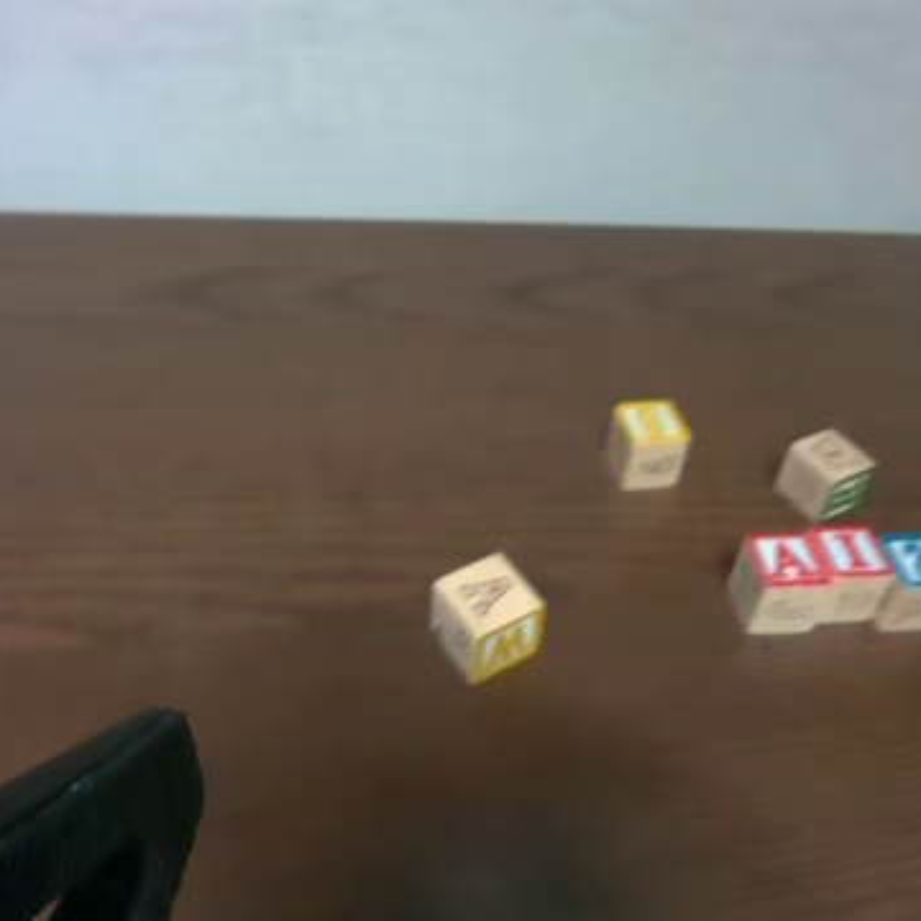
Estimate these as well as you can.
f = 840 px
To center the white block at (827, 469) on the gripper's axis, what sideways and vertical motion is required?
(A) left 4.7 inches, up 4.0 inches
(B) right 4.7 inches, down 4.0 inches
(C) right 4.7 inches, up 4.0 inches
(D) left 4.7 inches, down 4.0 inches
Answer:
B
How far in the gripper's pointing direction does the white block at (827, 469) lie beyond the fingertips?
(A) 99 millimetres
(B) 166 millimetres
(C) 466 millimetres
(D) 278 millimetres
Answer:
D
